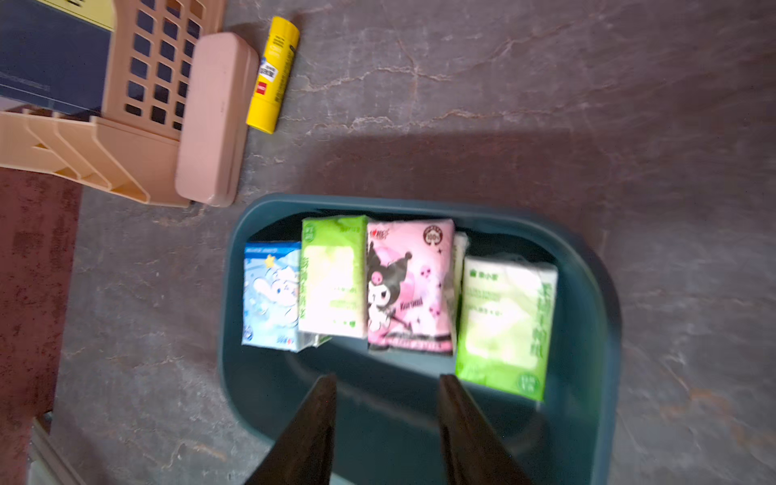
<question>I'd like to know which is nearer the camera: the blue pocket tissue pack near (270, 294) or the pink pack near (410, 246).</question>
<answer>the pink pack</answer>
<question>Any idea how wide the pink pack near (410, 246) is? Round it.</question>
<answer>around 5 cm</answer>
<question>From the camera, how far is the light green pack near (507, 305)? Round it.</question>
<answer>around 16 cm</answer>
